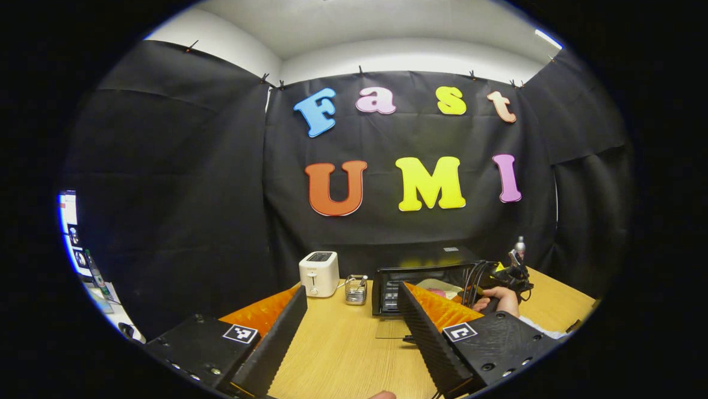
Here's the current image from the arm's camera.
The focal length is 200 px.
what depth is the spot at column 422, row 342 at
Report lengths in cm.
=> 7.4 cm, roughly.
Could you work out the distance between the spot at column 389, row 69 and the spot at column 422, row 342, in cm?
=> They're about 149.5 cm apart.
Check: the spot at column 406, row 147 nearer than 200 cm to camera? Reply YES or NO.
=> YES
